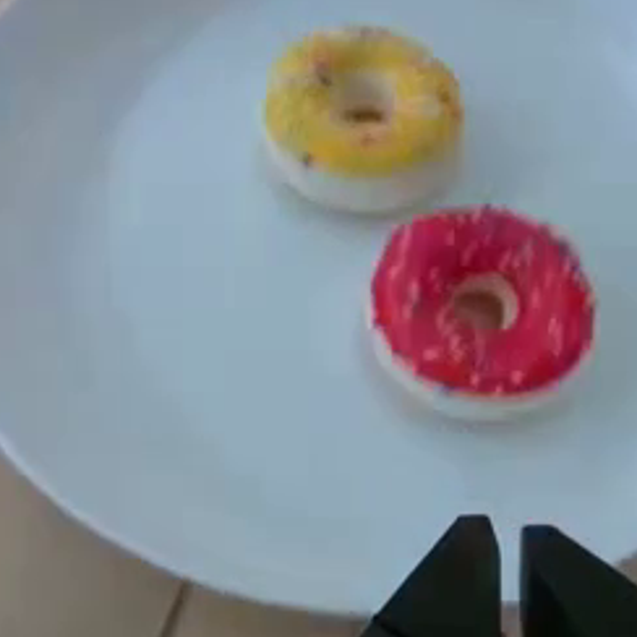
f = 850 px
Teleop here, how wide is the red donut at (481, 301) so I can set the jaws?
4.8 cm
Can I get the width of the yellow donut at (361, 100)?
4.5 cm
